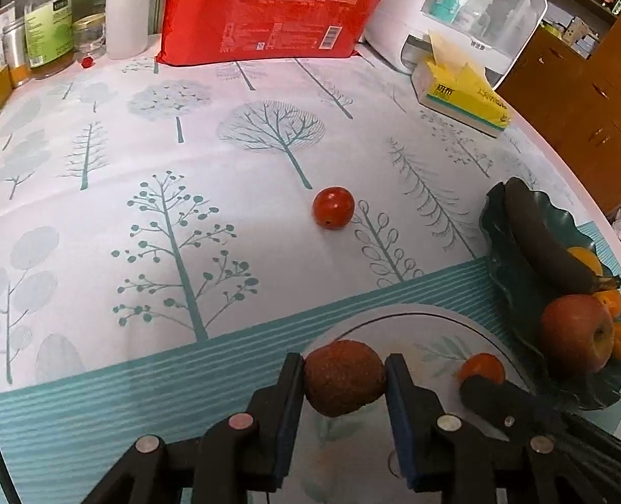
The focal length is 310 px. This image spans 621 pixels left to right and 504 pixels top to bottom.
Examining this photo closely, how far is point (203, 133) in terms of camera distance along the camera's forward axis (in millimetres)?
240

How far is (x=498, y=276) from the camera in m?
0.192

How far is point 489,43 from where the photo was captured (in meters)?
0.377

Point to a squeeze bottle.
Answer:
(126, 16)

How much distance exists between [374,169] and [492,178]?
0.546 ft

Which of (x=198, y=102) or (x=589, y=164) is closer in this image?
(x=198, y=102)

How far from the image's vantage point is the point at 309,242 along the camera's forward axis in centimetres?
19.9

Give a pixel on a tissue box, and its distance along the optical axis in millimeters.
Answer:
[464, 98], 352 millimeters

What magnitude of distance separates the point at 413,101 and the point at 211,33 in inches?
10.67

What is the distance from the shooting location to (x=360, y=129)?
0.295 metres

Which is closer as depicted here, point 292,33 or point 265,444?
point 265,444

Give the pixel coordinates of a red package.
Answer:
(265, 11)

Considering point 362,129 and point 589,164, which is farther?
point 589,164

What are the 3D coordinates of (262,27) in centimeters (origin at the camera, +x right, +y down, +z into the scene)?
(-6.3, -27.0, 30.2)

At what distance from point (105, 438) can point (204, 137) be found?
0.729 ft

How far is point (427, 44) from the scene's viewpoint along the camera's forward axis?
1.236ft

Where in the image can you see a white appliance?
(449, 6)

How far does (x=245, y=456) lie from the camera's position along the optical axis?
6.6 centimetres

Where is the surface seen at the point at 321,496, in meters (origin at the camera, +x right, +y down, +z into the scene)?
(0.003, 0.115, 0.116)

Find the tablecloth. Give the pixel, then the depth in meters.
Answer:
[148, 154], 0.214 meters

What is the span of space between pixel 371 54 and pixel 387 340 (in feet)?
1.615

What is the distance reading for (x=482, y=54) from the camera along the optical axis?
385mm
